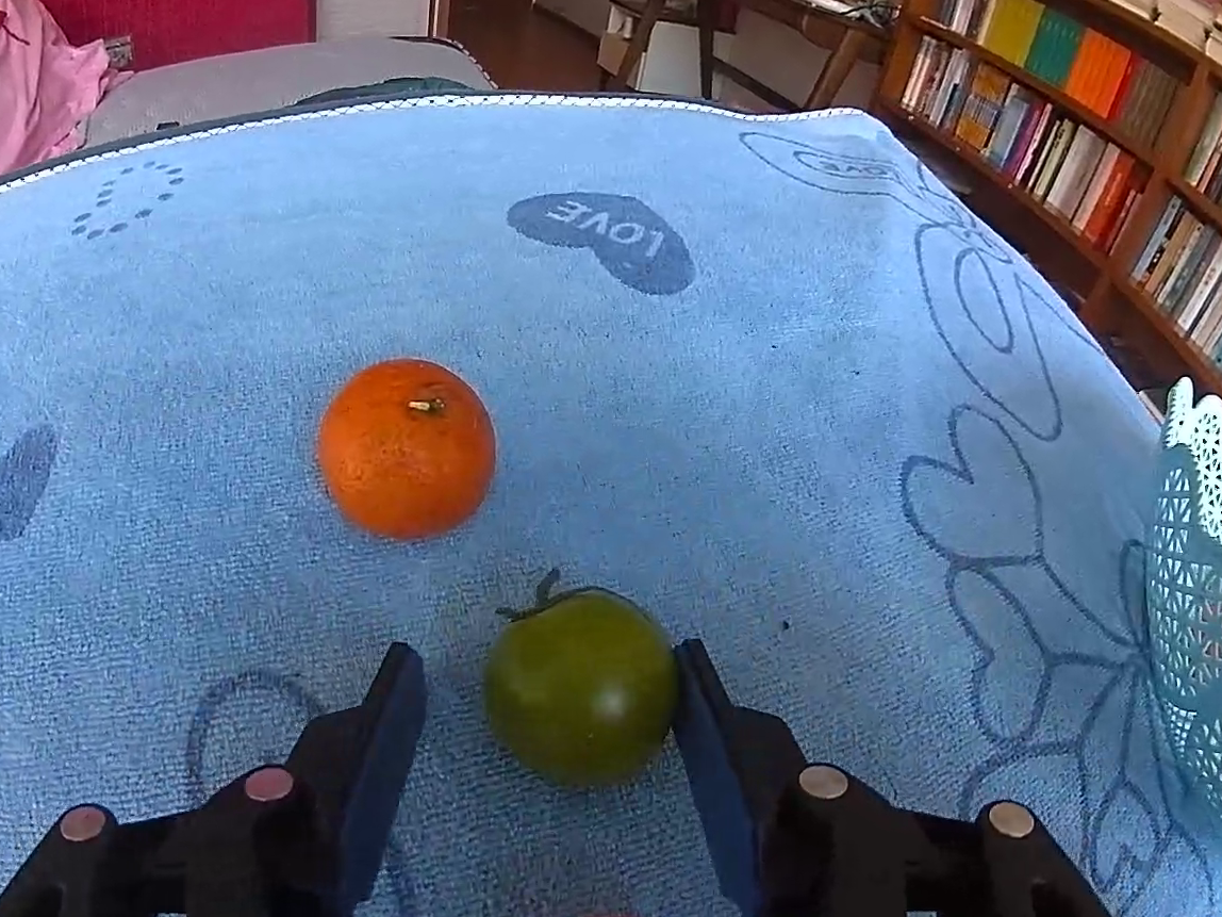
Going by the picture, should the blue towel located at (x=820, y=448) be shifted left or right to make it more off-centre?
Right.

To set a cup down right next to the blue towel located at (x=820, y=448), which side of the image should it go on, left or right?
Right.

